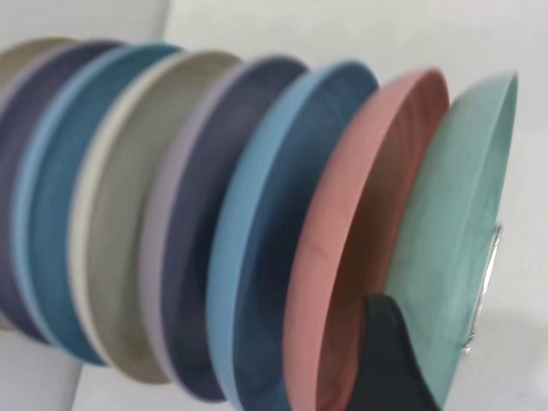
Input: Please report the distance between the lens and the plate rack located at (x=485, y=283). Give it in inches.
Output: Approx. 13.2 inches
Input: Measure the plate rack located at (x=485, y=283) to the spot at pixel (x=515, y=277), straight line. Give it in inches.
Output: Approx. 1.1 inches
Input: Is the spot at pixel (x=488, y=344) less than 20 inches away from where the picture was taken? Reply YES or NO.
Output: YES
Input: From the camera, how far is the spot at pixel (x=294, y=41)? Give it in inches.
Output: Approx. 16.5 inches
